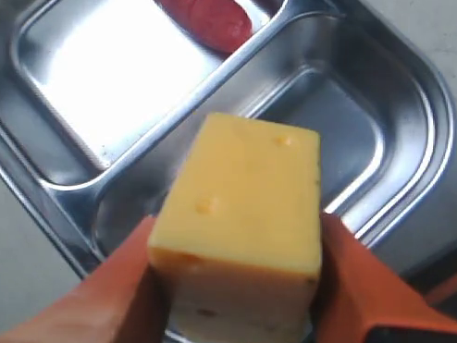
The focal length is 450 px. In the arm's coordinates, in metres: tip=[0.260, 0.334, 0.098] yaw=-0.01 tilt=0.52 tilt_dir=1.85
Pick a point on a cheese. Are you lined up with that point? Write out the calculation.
Cheese: at (245, 190)
Going straight down, the gripper lands at: (241, 246)
Gap right in the image: about 0.004 m
Gap up in the image: about 0.015 m
Image right, in the arm's axes = (cos(yaw), sin(yaw)) = (cos(-0.01), sin(-0.01)) = (1.000, -0.010)
Image up, in the arm's axes = (-sin(yaw), cos(yaw)) = (0.010, 1.000)
Move = gap right * image right + gap up * image up = 0.004 * (1.000, -0.010) + 0.015 * (0.010, 1.000) = (0.004, 0.015) m
Target = tip + move = (0.260, 0.334) + (0.004, 0.015) = (0.264, 0.349) m
Length of the move = sqrt(0.004^2 + 0.015^2) = 0.016 m
Lined up (within 0.02 m)? 0.016 < 0.02, so yes
